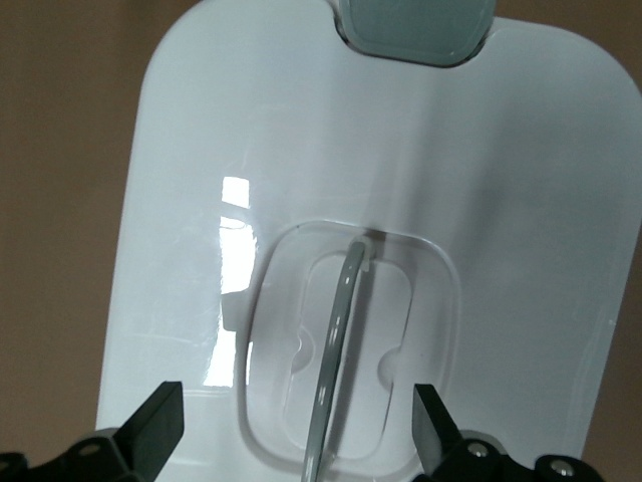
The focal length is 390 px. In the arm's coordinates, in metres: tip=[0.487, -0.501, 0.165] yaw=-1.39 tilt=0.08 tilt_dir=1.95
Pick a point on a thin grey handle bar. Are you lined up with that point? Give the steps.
Thin grey handle bar: at (339, 331)
Going straight down, the gripper lands at: (310, 357)
Gap right in the image ≈ 0.016 m
Gap up in the image ≈ 0.014 m
Image right, in the arm's axes = (cos(yaw), sin(yaw)) = (cos(-1.39), sin(-1.39)) = (0.180, -0.984)
Image up, in the arm's axes = (-sin(yaw), cos(yaw)) = (0.984, 0.180)
Move = gap right × image right + gap up × image up = 0.016 × (0.180, -0.984) + 0.014 × (0.984, 0.180) = (0.017, -0.013) m
Goal = tip + move = (0.487, -0.501) + (0.017, -0.013) = (0.504, -0.514) m
Distance to move = √(0.017² + (-0.013)²) = 0.021 m
Lined up (within 0.02 m)? 0.021 ≥ 0.02, so no
